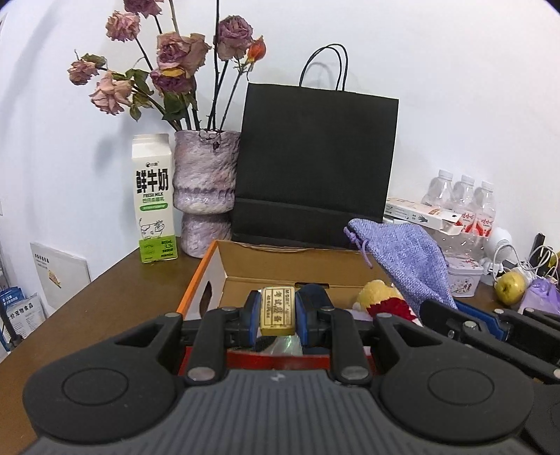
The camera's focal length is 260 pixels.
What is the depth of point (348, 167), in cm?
39.4
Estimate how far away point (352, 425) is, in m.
0.041
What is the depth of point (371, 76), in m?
0.433
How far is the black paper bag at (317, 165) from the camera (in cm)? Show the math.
Real size ~ 24.7 cm
Edges: (238, 156), (390, 175)
Size in pixels = sqrt((390 - 238)**2 + (175 - 156)**2) = 153 px
Distance from the camera = focal length * real size / size in pixels = 260 * 24.7 / 153 = 42.0 cm
